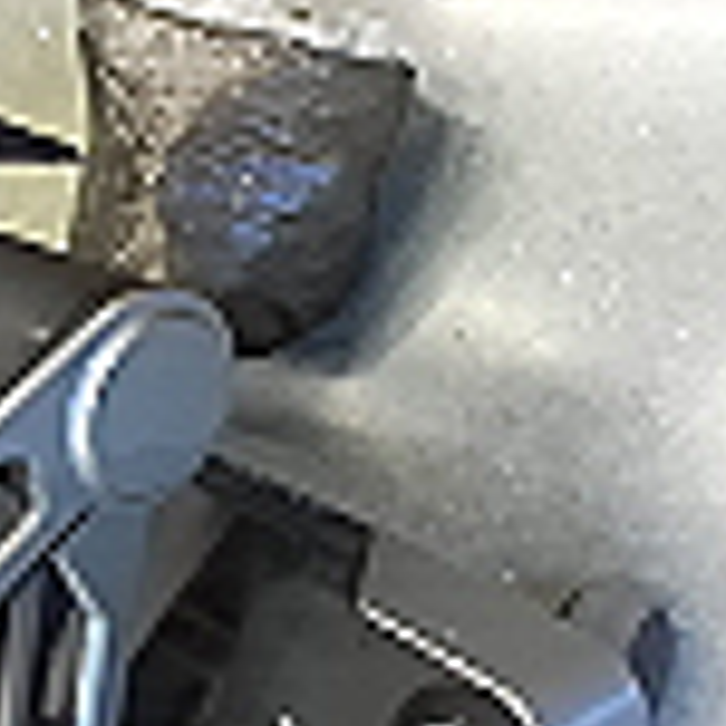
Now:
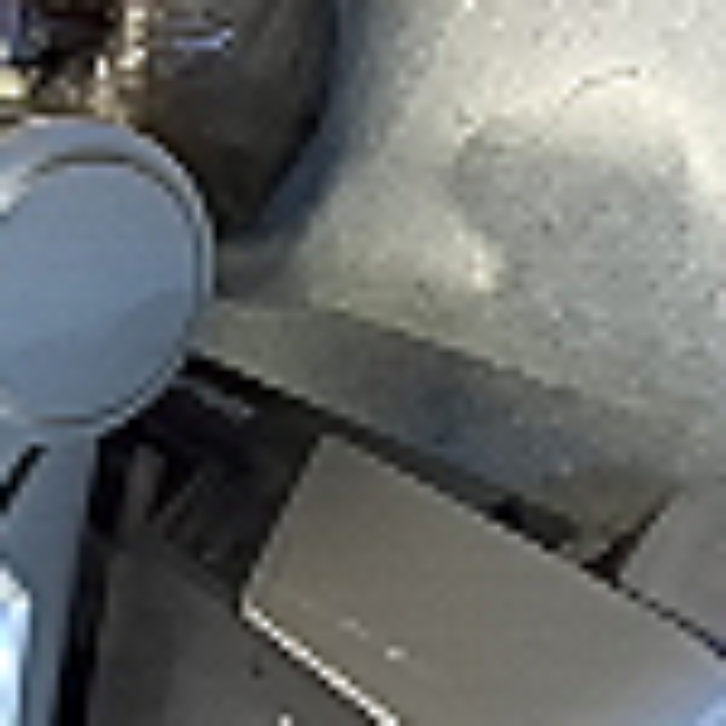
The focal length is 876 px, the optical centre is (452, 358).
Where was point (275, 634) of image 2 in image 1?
[380, 619]
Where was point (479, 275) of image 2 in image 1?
[455, 441]
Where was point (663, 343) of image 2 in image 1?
[579, 494]
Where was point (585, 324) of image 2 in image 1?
[529, 478]
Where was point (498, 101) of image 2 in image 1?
[483, 330]
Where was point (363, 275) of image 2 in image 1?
[365, 433]
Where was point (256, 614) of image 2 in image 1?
[367, 607]
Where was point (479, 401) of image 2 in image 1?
[445, 528]
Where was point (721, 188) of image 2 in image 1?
[619, 402]
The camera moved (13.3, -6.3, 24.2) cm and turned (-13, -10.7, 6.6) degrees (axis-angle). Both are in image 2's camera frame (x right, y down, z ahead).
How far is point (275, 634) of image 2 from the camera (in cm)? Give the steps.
Same point in image 1: (380, 619)
Lens distortion: small
Corrected for the turn = (380, 619) rotated by (13, 10.7, -6.6) degrees = (562, 411)
Disparity in x = 562 − 275 = 287 px
Pixels from centre = 562 − 452 = 110 px
Depth = (focal length × move right − pixels from centre × move ahead) / disparity = (876 × 13.3 − 110 × 24.2) / 287 = (11650.8 − 2662) / 287 = 8988.8 / 287 = 31.3 cm
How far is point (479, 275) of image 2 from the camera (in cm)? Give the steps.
Same point in image 1: (455, 441)
Lens distortion: small
Corrected for the turn = (455, 441) rotated by (13, 10.7, -6.6) degrees = (620, 230)
Disparity in x = 620 − 479 = 141 px
Pixels from centre = 620 − 452 = 168 px
Depth = (focal length × move right − pixels from centre × move ahead) / disparity = (876 × 13.3 − 168 × 24.2) / 141 = (11650.8 − 4065.6) / 141 = 7585.2 / 141 = 53.8 cm
